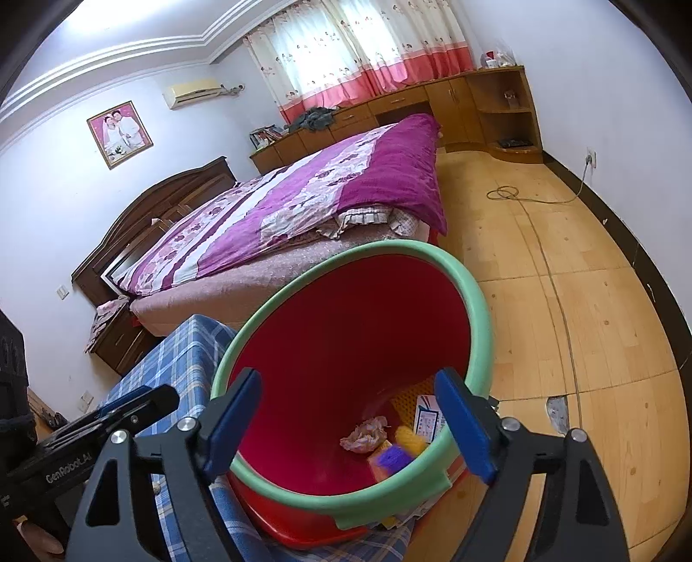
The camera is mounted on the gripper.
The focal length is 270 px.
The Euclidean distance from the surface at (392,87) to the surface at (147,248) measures 2.95 m.
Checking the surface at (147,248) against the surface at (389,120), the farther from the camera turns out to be the surface at (389,120).
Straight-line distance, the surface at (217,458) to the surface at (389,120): 3.03 m.
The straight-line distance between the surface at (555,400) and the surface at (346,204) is 0.76 m.
